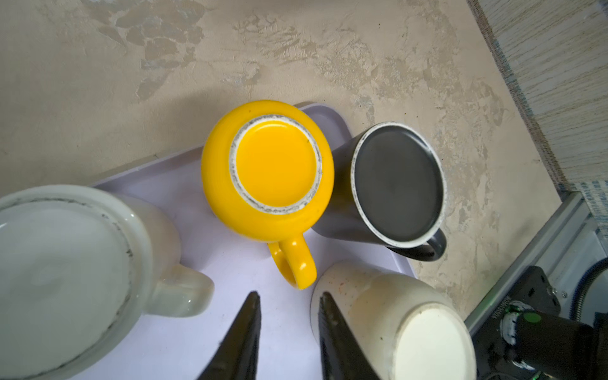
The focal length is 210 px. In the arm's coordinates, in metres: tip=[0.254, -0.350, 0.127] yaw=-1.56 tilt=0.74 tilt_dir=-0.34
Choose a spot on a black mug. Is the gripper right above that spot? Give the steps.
Black mug: at (387, 202)
Where the gripper would land: (254, 270)
Error right in the image ≈ 0.070 m
Error up in the image ≈ 0.048 m
Image right, in the arm's axes = (cos(yaw), sin(yaw)) = (cos(-1.56), sin(-1.56)) = (0.011, -1.000)
Image up, in the arm's axes = (-sin(yaw), cos(yaw)) = (1.000, 0.011)
Move = error right * image right + error up * image up = 0.070 * (0.011, -1.000) + 0.048 * (1.000, 0.011) = (0.049, -0.069) m
Goal = tip + move = (0.254, -0.350) + (0.049, -0.069) = (0.303, -0.419) m
Length of the move = sqrt(0.049^2 + (-0.069)^2) = 0.085 m
Lined up (within 0.02 m)? 0.085 >= 0.02, so no
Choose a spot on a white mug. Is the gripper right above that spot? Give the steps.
White mug: at (91, 269)
Where the gripper would land: (254, 270)
Error right in the image ≈ -0.087 m
Error up in the image ≈ 0.015 m
Image right, in the arm's axes = (cos(yaw), sin(yaw)) = (cos(-1.56), sin(-1.56)) = (0.011, -1.000)
Image up, in the arm's axes = (-sin(yaw), cos(yaw)) = (1.000, 0.011)
Move = error right * image right + error up * image up = -0.087 * (0.011, -1.000) + 0.015 * (1.000, 0.011) = (0.014, 0.087) m
Goal = tip + move = (0.254, -0.350) + (0.014, 0.087) = (0.268, -0.263) m
Length of the move = sqrt(0.014^2 + 0.087^2) = 0.088 m
Lined up (within 0.02 m)? 0.088 >= 0.02, so no
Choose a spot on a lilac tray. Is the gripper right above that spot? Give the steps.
Lilac tray: at (167, 349)
Where the gripper would land: (254, 270)
Error right in the image ≈ -0.066 m
Error up in the image ≈ -0.051 m
Image right, in the arm's axes = (cos(yaw), sin(yaw)) = (cos(-1.56), sin(-1.56)) = (0.011, -1.000)
Image up, in the arm's axes = (-sin(yaw), cos(yaw)) = (1.000, 0.011)
Move = error right * image right + error up * image up = -0.066 * (0.011, -1.000) + (-0.051) * (1.000, 0.011) = (-0.052, 0.065) m
Goal = tip + move = (0.254, -0.350) + (-0.052, 0.065) = (0.202, -0.285) m
Length of the move = sqrt((-0.052)^2 + 0.065^2) = 0.083 m
Lined up (within 0.02 m)? 0.083 >= 0.02, so no
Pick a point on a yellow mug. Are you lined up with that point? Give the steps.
Yellow mug: at (267, 162)
Where the gripper would land: (254, 270)
Error right in the image ≈ -0.009 m (measured in the arm's xy plane; from this camera angle, the point appears right of the landing spot)
Error up in the image ≈ 0.064 m
Image right, in the arm's axes = (cos(yaw), sin(yaw)) = (cos(-1.56), sin(-1.56)) = (0.011, -1.000)
Image up, in the arm's axes = (-sin(yaw), cos(yaw)) = (1.000, 0.011)
Move = error right * image right + error up * image up = -0.009 * (0.011, -1.000) + 0.064 * (1.000, 0.011) = (0.064, 0.010) m
Goal = tip + move = (0.254, -0.350) + (0.064, 0.010) = (0.318, -0.340) m
Length of the move = sqrt(0.064^2 + 0.010^2) = 0.065 m
Lined up (within 0.02 m)? 0.065 >= 0.02, so no
